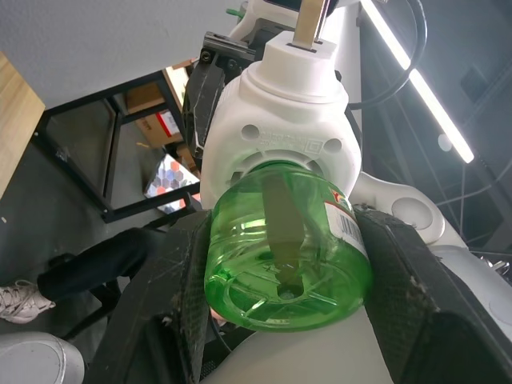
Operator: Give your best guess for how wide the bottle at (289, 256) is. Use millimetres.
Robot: About 37 millimetres across.
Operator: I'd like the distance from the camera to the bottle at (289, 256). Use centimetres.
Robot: 7.1 centimetres from the camera.
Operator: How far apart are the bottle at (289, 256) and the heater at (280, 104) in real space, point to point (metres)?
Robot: Best guess: 0.043 metres.
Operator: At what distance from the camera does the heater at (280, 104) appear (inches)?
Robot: Depth: 3.5 inches.
